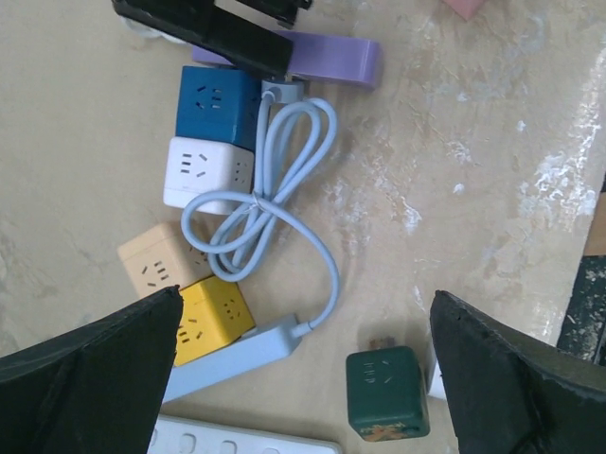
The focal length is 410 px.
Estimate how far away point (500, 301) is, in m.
0.345
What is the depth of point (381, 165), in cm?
36.0
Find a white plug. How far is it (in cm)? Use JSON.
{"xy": [208, 165], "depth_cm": 32.0}
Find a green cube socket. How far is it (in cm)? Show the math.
Location: (387, 406)
Endpoints: (348, 399), (424, 390)
Size in pixels = sqrt((424 - 348)**2 + (399 - 390)**2) = 77 px
Physical size ~ 5.8 cm
Distance = focal length * physical size / size in pixels = 410 * 5.8 / 77 = 30.9 cm
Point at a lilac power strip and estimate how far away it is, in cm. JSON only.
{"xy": [331, 59], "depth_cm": 31.2}
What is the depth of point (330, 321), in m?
0.379
